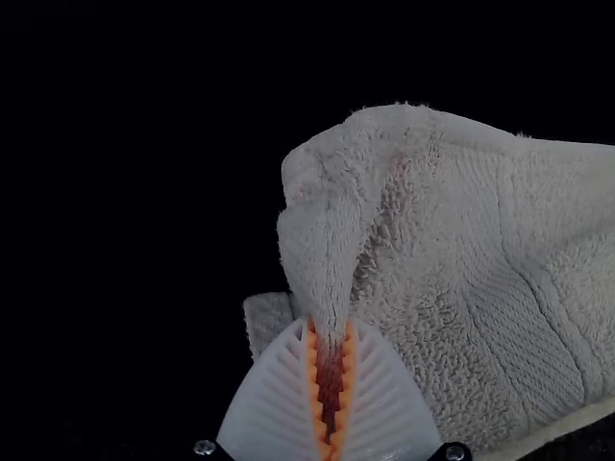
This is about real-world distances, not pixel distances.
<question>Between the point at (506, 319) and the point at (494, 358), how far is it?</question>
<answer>1.3 centimetres.</answer>
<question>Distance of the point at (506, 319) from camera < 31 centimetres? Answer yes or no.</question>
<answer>Yes.</answer>
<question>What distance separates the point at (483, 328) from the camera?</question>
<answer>15.5 centimetres.</answer>
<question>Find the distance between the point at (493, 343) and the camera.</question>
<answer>15.3 centimetres.</answer>
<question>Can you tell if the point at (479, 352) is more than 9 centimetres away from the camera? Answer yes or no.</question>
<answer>Yes.</answer>
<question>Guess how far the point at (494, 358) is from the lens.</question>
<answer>15.2 centimetres.</answer>
